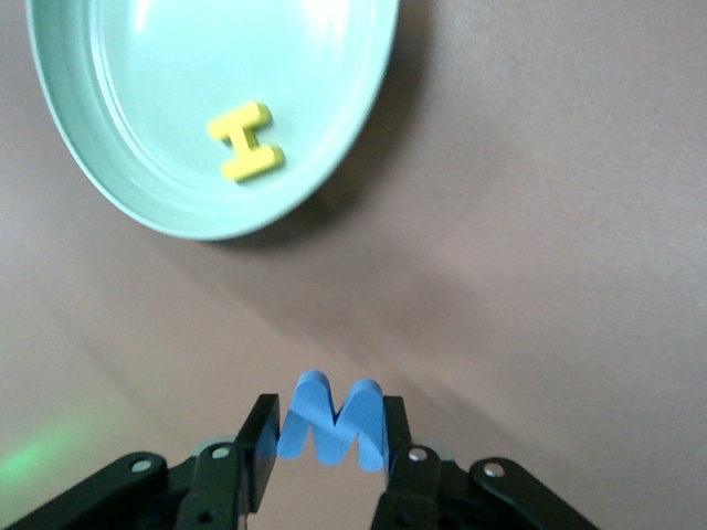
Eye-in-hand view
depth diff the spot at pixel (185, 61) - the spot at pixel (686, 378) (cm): 4.7
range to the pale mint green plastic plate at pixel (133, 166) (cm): 23.1
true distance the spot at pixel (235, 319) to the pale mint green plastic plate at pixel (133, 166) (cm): 10.1
